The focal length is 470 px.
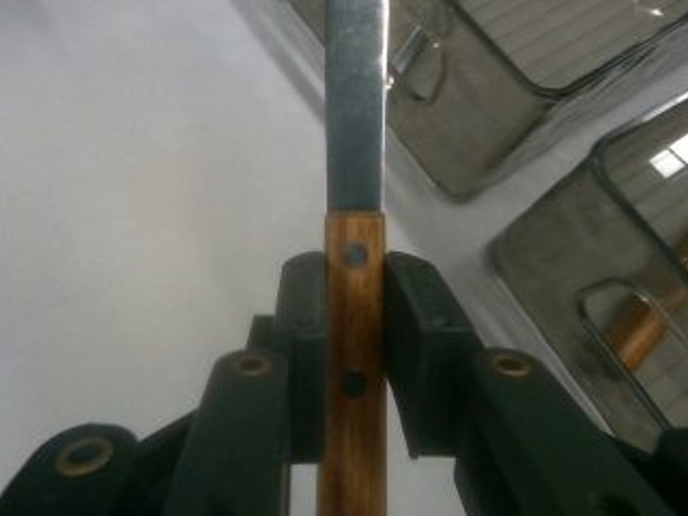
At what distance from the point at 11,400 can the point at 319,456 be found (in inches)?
5.82

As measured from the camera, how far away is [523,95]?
5.54 inches

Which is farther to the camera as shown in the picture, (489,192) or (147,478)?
(489,192)

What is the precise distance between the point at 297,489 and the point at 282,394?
0.124m

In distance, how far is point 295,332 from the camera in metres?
0.071

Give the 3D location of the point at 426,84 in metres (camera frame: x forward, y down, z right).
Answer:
(0.175, -0.064, 0.030)

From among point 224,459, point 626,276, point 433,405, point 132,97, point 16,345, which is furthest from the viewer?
point 132,97

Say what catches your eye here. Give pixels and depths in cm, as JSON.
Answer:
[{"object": "wooden handle", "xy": [353, 323], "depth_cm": 8.7}, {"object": "blade", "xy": [355, 106], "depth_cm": 9.0}]

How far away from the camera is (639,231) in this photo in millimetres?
130

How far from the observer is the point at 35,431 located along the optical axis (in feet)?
0.521

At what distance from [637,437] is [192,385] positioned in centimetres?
16.5

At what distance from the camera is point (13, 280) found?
173 mm

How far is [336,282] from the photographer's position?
87 mm

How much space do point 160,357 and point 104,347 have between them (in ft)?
0.071

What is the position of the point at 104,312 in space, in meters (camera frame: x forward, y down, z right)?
(0.175, 0.021, -0.093)

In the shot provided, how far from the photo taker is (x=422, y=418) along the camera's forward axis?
0.074 metres

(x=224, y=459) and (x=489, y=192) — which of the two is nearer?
(x=224, y=459)

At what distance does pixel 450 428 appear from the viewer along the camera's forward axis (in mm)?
75
